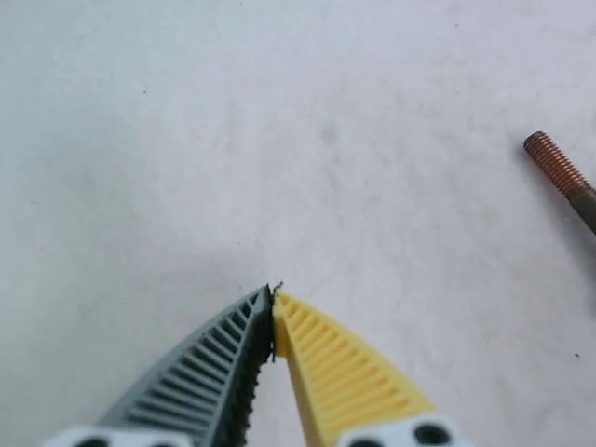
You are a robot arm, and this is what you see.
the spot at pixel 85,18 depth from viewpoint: 22.7 cm
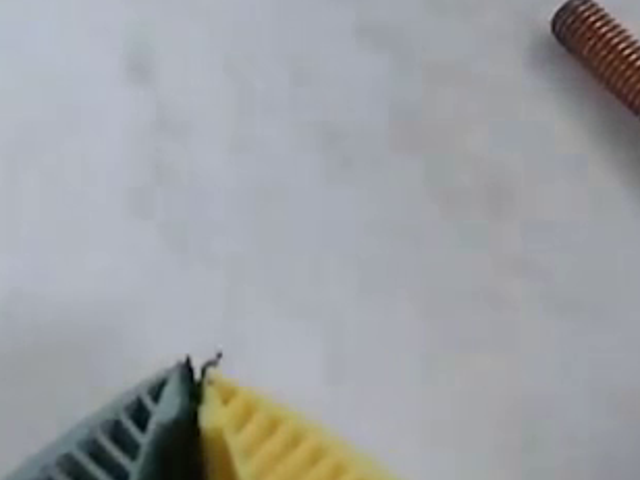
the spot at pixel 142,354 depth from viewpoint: 16.8 cm
